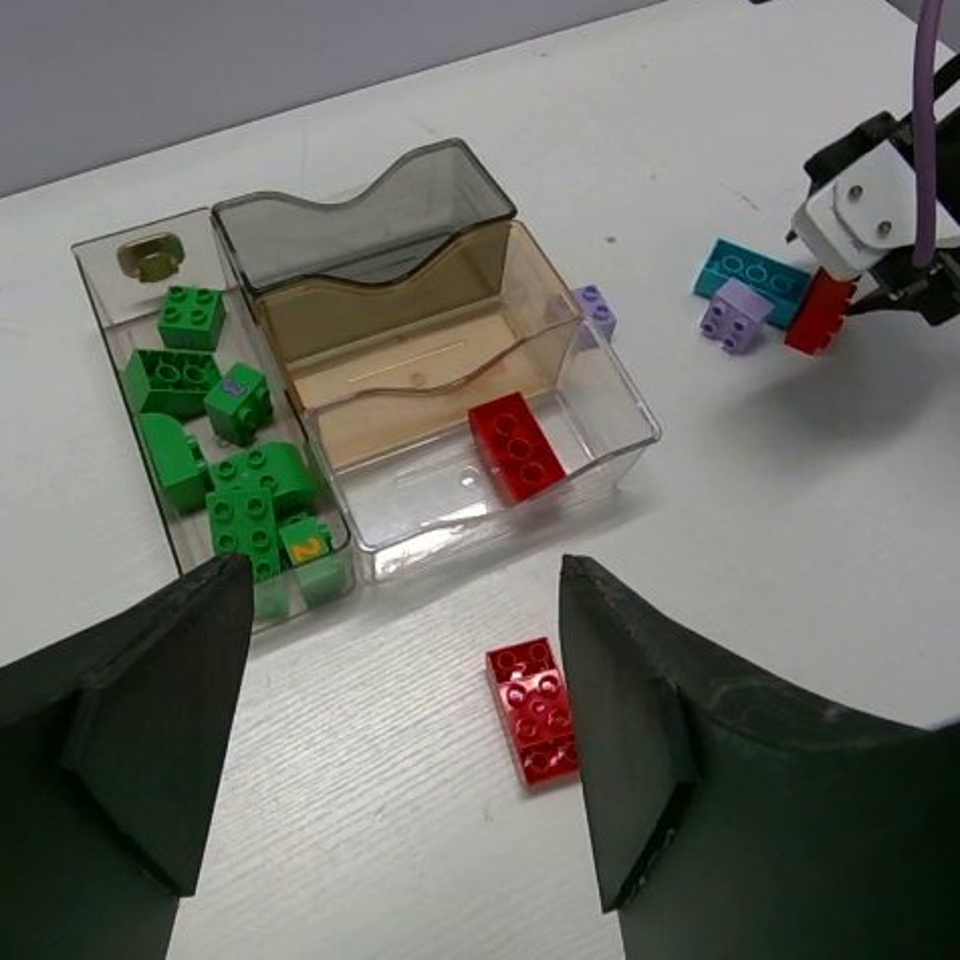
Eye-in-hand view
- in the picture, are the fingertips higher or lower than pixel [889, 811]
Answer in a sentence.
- The fingertips are higher in the picture.
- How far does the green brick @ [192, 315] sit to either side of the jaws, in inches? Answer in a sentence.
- Relative to the jaws, the side-to-side position of the green brick @ [192, 315] is 5.4 in to the left.
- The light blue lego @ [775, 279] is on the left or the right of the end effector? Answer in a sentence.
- In the photo, the light blue lego @ [775, 279] is found to the right of the gripper.
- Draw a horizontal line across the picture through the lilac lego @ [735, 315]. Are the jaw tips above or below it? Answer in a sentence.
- In the picture, the jaw tips are below the lilac lego @ [735, 315].
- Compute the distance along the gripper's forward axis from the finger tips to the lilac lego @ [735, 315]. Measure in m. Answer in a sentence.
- Looking down the gripper's axis, the fingertips are behind the lilac lego @ [735, 315] by 0.300 m.
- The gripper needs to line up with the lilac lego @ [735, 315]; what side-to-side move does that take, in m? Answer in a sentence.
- The arm's lateral step to align the jaws with the lilac lego @ [735, 315] is 0.187 m to the right.
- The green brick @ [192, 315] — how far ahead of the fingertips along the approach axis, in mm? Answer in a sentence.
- Along the tool axis, the green brick @ [192, 315] sits beyond the tool tip by 288 mm.
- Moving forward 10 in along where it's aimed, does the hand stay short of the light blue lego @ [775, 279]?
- Yes.
